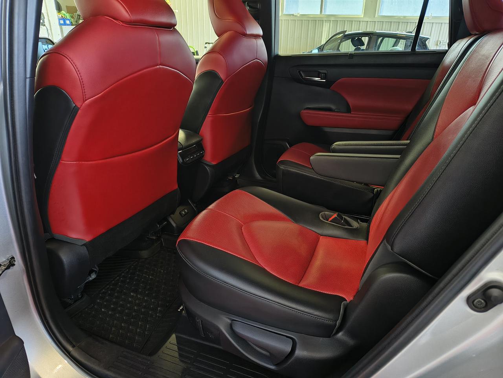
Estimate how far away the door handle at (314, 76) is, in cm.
195.9
